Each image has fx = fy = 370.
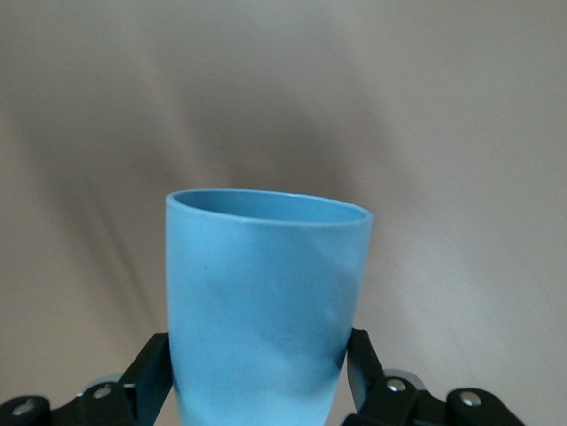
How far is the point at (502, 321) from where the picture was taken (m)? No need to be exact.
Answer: Approx. 0.24 meters.
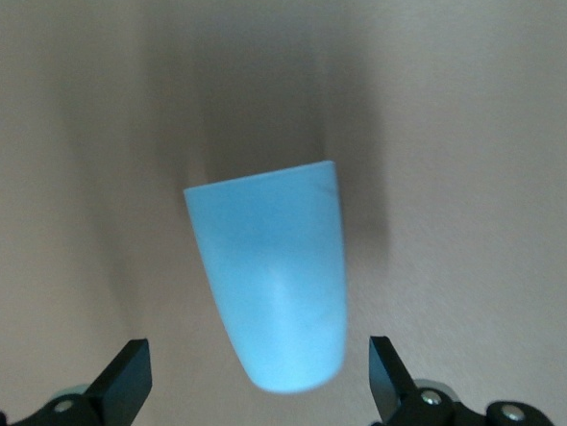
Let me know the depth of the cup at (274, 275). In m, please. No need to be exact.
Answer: Approx. 0.16 meters.
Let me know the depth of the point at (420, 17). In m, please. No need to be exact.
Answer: Approx. 0.21 meters.
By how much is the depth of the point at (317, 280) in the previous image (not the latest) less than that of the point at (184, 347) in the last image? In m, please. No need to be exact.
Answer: 0.12 meters.
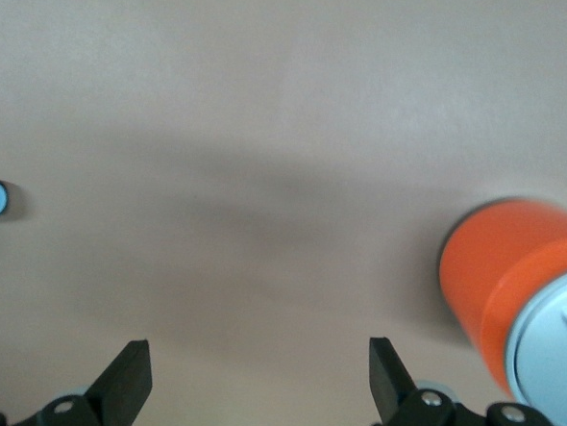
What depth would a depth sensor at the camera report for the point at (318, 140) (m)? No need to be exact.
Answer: Approx. 0.49 meters.
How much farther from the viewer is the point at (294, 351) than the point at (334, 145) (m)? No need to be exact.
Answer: Approx. 0.08 meters.
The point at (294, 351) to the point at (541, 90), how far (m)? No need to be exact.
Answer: Approx. 0.47 meters.
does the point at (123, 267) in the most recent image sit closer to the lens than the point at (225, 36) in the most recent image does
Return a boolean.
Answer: False
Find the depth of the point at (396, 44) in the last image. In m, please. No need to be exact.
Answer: Approx. 0.45 meters.
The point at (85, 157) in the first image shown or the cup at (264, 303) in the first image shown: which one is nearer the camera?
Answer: The cup at (264, 303) in the first image shown.
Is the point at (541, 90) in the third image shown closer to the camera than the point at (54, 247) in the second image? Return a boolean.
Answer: False
